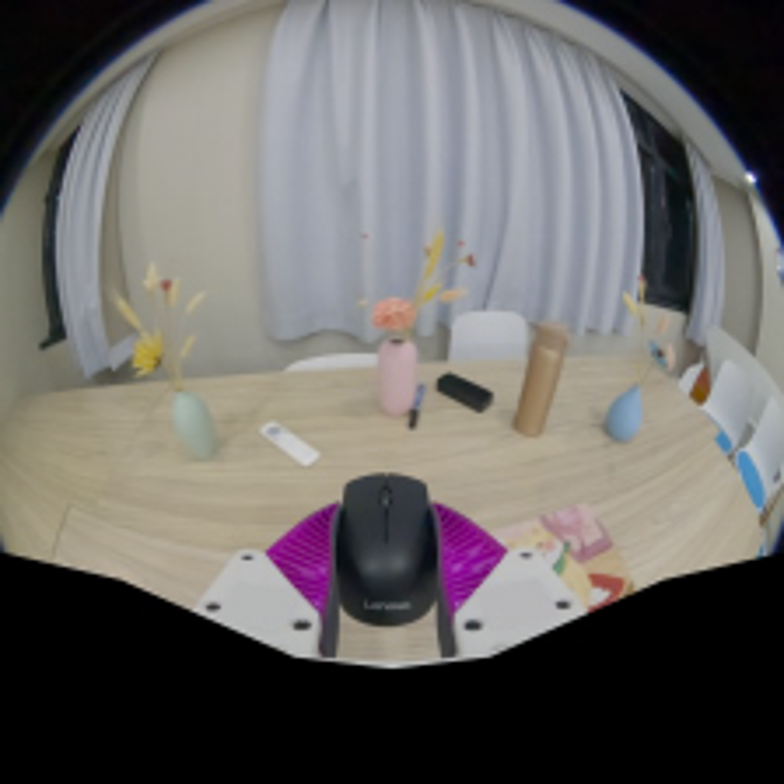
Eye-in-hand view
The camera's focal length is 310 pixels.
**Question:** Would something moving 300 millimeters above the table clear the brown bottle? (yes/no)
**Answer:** Yes

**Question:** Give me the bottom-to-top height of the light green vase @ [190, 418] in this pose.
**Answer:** 134 millimeters

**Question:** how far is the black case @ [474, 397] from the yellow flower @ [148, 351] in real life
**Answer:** 600 millimeters

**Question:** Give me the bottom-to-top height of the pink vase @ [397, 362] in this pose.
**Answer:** 147 millimeters

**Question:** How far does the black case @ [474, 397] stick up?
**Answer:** 34 millimeters

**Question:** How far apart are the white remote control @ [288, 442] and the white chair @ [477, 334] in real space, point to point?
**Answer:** 862 millimeters

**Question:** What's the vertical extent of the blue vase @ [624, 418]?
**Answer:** 112 millimeters

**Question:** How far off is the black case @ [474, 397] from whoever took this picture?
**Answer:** 610 millimeters

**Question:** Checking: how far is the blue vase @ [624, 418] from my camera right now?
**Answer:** 474 millimeters

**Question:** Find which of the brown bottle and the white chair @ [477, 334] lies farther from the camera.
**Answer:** The white chair

